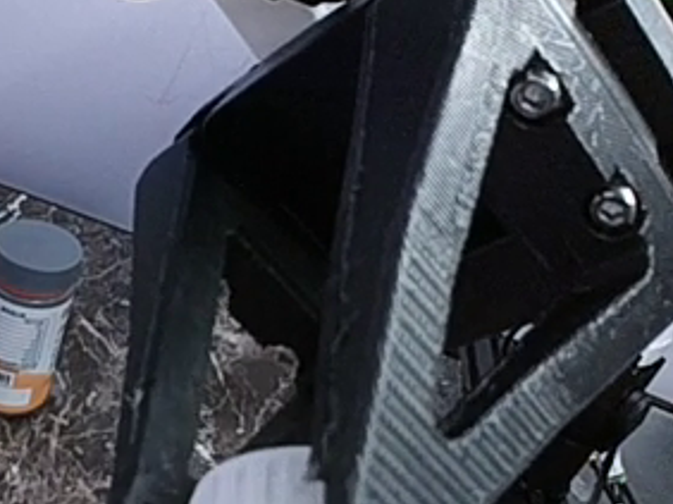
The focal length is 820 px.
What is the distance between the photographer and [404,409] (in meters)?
0.085

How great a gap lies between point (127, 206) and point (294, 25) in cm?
62.1

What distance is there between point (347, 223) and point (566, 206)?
4.0 centimetres

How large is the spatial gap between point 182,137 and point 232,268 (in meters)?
0.032

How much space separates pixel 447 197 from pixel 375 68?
2.5 centimetres

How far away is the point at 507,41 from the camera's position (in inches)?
4.12

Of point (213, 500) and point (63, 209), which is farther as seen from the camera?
point (63, 209)

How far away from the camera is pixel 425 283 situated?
0.296 feet

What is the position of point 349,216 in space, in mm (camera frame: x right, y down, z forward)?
(2, -4, 97)

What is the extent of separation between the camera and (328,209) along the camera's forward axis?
158 millimetres

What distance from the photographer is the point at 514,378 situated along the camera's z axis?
0.329 feet

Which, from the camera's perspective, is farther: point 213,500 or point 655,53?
point 655,53

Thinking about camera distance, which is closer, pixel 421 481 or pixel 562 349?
pixel 421 481

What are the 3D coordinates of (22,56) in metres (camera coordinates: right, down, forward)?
(-0.281, -0.183, 0.695)

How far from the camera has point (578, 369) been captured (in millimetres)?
106

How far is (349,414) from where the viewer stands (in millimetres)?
83

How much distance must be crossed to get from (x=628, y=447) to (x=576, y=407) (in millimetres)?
673

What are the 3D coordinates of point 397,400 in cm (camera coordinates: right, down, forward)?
(0.6, 1.5, 8.5)

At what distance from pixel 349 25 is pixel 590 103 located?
40mm

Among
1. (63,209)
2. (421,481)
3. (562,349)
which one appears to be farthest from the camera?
(63,209)

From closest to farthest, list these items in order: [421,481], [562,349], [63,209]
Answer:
[421,481], [562,349], [63,209]

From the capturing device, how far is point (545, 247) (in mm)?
124

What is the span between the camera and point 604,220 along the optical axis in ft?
0.388
